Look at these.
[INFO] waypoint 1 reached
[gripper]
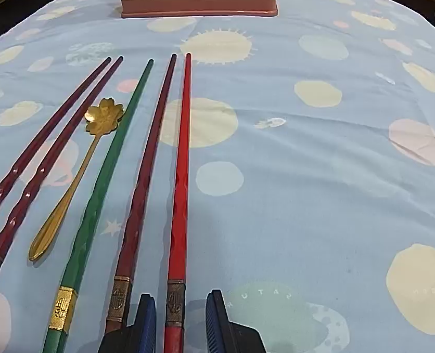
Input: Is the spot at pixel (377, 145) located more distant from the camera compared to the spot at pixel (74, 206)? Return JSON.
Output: {"estimate": true}
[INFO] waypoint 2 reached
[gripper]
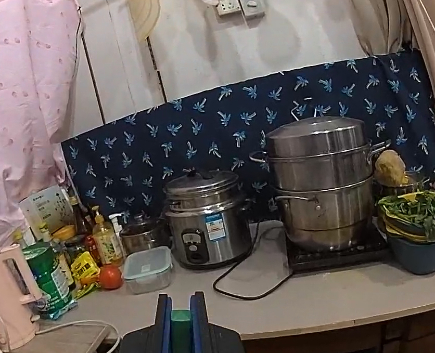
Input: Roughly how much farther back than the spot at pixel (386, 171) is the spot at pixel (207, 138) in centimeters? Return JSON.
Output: {"estimate_cm": 31.3}
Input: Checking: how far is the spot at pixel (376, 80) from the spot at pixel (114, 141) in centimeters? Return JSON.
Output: {"estimate_cm": 99.6}
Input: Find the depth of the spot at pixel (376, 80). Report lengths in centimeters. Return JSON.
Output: {"estimate_cm": 100.5}
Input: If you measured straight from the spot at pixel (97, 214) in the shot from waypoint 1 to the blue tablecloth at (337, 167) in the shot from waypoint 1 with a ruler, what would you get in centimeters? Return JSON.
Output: {"estimate_cm": 13.1}
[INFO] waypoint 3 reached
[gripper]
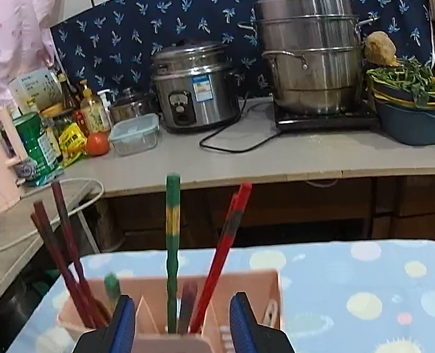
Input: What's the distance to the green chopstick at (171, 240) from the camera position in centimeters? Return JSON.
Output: {"estimate_cm": 21.0}
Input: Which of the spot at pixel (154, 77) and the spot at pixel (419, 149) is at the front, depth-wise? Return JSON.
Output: {"estimate": "spot at pixel (419, 149)"}
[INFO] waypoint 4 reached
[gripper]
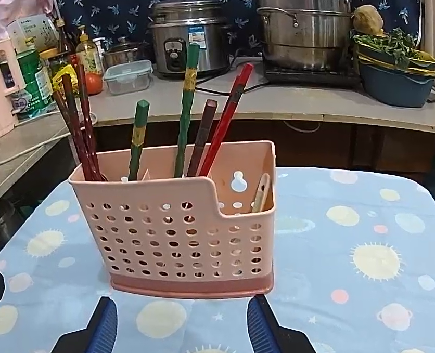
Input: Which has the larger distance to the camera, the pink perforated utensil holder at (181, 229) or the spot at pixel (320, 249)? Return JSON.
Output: {"estimate": "spot at pixel (320, 249)"}
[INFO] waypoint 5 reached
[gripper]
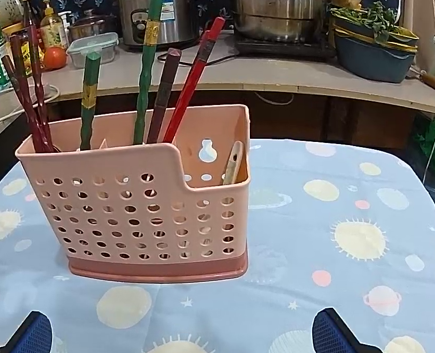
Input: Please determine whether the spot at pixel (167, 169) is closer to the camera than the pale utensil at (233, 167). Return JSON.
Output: {"estimate": true}
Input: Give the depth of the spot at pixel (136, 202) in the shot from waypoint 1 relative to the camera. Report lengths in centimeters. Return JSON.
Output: {"estimate_cm": 15.7}
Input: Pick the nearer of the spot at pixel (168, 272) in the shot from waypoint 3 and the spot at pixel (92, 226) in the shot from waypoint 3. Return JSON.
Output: {"estimate": "spot at pixel (168, 272) in the shot from waypoint 3"}
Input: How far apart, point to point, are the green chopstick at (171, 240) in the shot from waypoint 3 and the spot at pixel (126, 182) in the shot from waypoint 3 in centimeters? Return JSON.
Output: {"estimate_cm": 56.2}
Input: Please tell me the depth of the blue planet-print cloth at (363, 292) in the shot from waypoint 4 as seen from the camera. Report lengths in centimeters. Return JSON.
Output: {"estimate_cm": 30.8}
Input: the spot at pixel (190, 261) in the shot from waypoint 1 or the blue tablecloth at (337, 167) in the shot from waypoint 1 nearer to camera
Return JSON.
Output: {"estimate": "spot at pixel (190, 261) in the shot from waypoint 1"}
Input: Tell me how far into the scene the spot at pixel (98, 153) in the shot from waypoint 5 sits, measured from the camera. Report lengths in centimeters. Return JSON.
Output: {"estimate_cm": 21.5}
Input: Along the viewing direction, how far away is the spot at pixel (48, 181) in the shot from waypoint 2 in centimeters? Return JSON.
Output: {"estimate_cm": 118.8}
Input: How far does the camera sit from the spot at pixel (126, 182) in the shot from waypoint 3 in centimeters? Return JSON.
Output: {"estimate_cm": 74.1}
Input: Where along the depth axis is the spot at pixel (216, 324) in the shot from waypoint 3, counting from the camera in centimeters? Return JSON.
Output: {"estimate_cm": 26.9}
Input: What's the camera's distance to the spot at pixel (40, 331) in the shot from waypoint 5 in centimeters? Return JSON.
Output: {"estimate_cm": 8.8}
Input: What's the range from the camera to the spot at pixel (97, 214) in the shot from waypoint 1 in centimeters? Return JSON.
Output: {"estimate_cm": 15.2}
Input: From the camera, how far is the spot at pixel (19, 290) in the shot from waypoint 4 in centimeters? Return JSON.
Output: {"estimate_cm": 34.3}
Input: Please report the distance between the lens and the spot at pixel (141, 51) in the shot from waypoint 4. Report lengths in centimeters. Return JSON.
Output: {"estimate_cm": 113.0}
